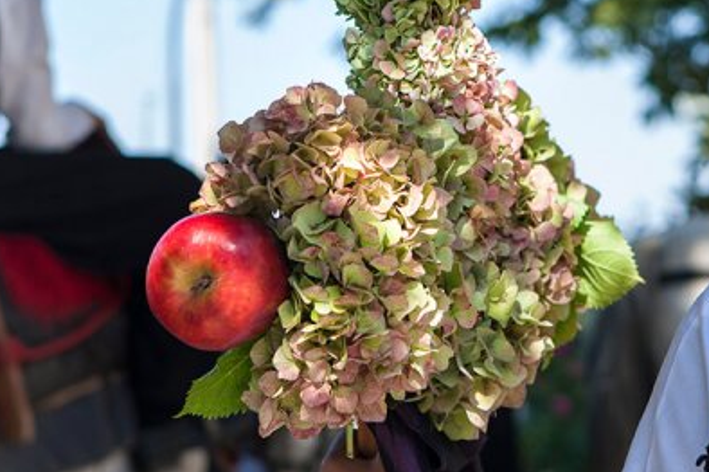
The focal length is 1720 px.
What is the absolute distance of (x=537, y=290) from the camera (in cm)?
201

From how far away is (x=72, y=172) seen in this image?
4.40 metres

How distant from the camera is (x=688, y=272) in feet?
16.1

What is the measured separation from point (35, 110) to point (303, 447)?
365 centimetres

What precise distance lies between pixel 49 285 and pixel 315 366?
2.80 metres

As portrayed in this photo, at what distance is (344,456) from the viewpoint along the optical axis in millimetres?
1896

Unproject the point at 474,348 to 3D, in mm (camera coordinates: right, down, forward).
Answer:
(133, 125, 1913)

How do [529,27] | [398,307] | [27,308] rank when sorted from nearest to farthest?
[398,307] → [27,308] → [529,27]

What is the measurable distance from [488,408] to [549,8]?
7759 millimetres

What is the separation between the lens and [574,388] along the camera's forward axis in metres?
10.1

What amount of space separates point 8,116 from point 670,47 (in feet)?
19.3

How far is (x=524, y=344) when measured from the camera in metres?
1.99

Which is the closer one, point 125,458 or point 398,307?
point 398,307

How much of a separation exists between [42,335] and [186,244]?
110 inches

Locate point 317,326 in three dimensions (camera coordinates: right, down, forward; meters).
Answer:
(-0.04, 0.09, 1.71)

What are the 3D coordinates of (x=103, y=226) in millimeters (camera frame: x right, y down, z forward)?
(-628, -25, 4398)

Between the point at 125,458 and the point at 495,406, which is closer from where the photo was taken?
the point at 495,406

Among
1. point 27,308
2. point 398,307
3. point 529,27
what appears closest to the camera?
point 398,307

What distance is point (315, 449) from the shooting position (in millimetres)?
7942

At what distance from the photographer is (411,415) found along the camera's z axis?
75.4 inches

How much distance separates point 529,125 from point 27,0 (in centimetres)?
257

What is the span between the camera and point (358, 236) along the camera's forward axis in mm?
1712

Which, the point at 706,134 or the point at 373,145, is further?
the point at 706,134
